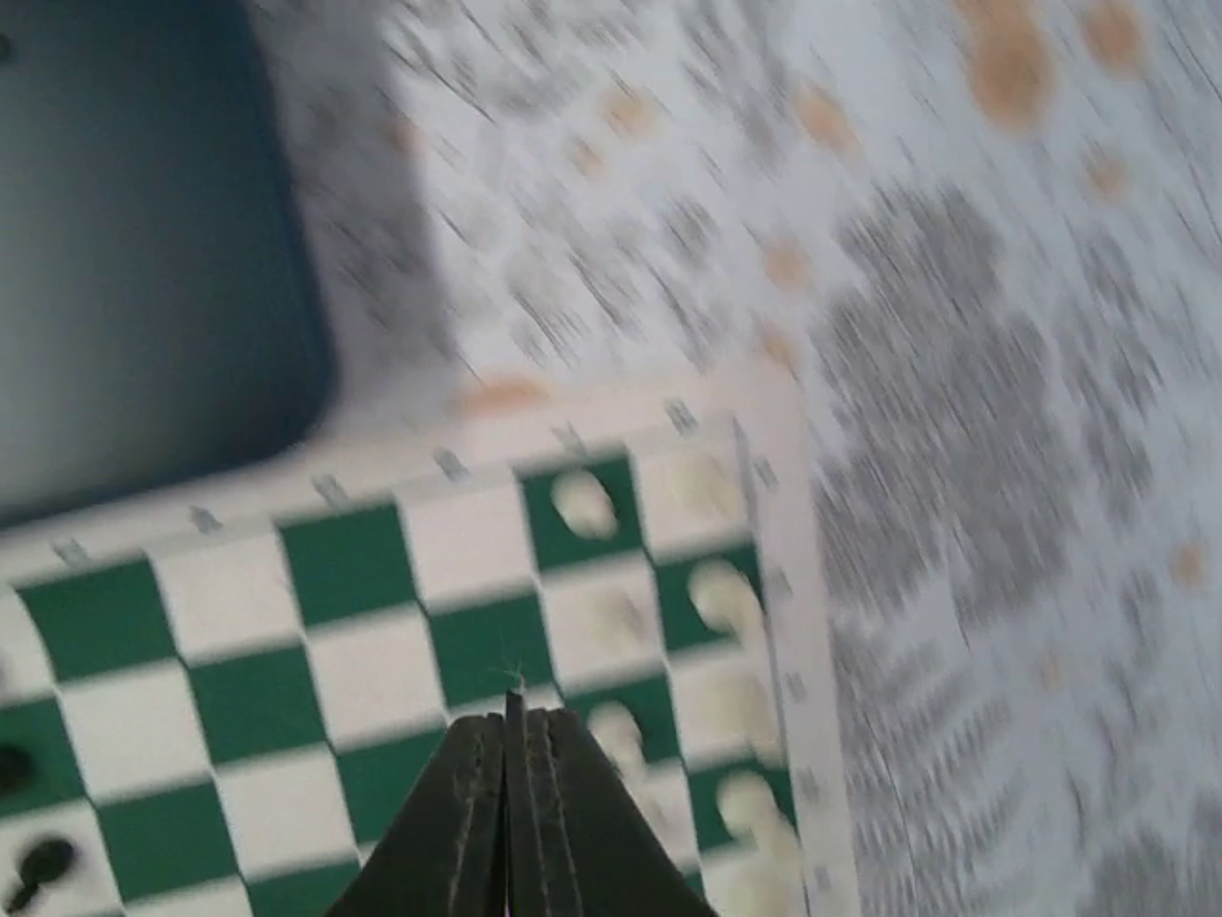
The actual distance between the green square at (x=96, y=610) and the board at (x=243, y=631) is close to 1.7 in.
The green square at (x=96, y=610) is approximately 1.4 in in width.
